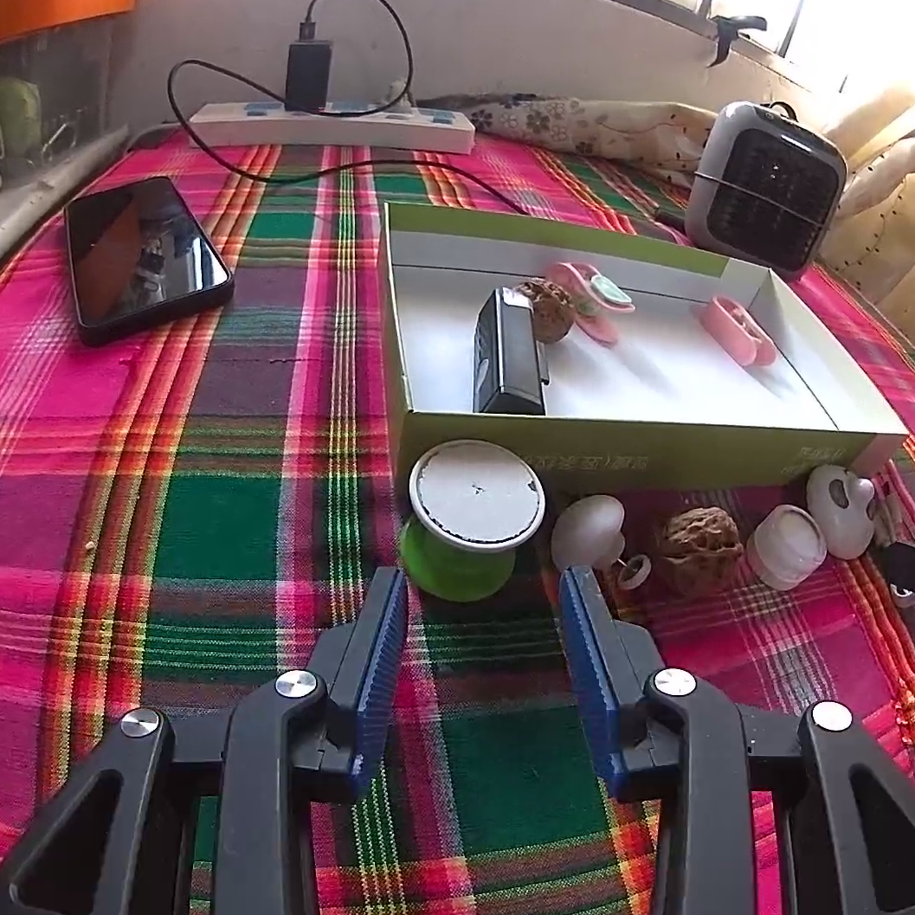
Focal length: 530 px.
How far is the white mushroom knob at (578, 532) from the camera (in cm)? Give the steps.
Real span ~ 1.9 cm
Endpoints: (552, 532), (621, 532)
Apparent span = 621 - 552 = 69 px
Depth = focal length * real span / apparent span = 530 * 1.9 / 69 = 14.6 cm
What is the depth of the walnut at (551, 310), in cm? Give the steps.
Real span ~ 2.8 cm
Endpoints: (539, 278), (562, 339)
Apparent span = sqrt((562 - 539)**2 + (339 - 278)**2) = 65 px
Depth = focal length * real span / apparent span = 530 * 2.8 / 65 = 22.8 cm
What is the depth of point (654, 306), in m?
0.28
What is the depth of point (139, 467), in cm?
14.6
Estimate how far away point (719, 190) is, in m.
0.34
